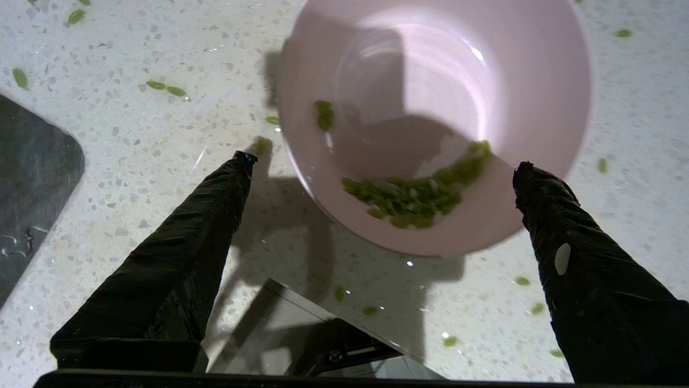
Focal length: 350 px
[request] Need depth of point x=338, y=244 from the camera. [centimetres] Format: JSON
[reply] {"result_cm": 19.6}
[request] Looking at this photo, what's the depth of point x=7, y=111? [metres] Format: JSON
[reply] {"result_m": 0.168}
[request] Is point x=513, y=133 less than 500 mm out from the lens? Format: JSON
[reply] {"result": true}
